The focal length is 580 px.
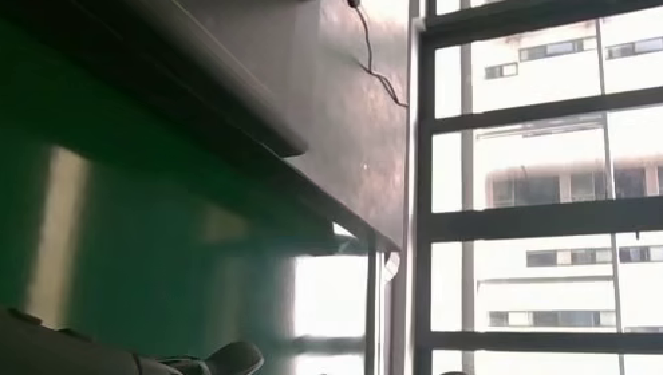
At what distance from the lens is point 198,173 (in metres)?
0.459

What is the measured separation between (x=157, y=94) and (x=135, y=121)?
0.024 meters

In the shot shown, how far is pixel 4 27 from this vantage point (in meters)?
0.315

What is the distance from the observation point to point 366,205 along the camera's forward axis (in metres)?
0.665

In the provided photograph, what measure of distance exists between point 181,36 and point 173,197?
0.132 m

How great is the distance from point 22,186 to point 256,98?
16.3 centimetres

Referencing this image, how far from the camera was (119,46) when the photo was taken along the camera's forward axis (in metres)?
0.351

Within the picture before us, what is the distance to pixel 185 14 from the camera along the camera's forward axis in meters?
0.346

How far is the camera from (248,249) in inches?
20.32

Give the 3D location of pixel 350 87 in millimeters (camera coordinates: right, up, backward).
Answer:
(20, 104, -624)

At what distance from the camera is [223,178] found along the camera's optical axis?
0.488 meters

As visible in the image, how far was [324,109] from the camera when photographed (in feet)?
1.849

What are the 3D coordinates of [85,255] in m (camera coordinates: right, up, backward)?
(-0.152, -0.042, -0.351)

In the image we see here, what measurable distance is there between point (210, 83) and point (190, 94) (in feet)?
0.077

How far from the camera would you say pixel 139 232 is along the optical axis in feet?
1.298

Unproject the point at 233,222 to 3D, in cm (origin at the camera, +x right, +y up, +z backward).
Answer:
(-8.4, -3.1, -49.8)
